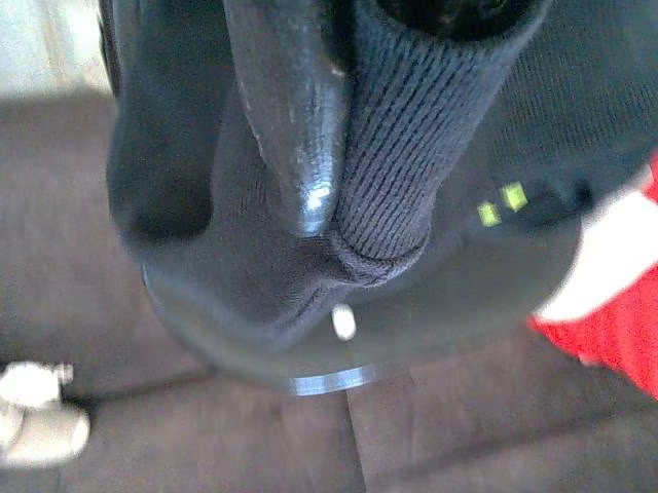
Operator: How far from the camera would you say pixel x=281, y=365 is?
a. 56 millimeters b. 332 millimeters c. 101 millimeters d. 183 millimeters
Robot: b
Operator: What's the distance from my viewpoint to pixel x=633, y=434?
a. 553 millimeters b. 920 millimeters c. 332 millimeters
Robot: b
Operator: Can you tell how far pixel x=385, y=97 is from the camera?
a. 12 millimeters b. 27 millimeters c. 58 millimeters
Robot: c
